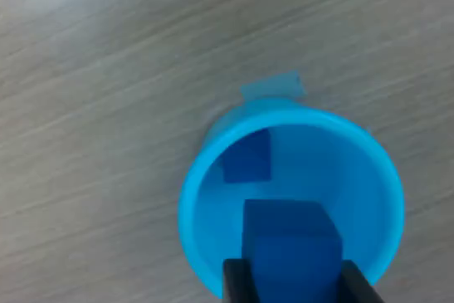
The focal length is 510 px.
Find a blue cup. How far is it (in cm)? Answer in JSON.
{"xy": [274, 148], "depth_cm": 29.1}
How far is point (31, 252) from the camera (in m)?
0.31
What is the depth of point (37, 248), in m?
0.31
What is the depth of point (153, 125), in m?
0.29
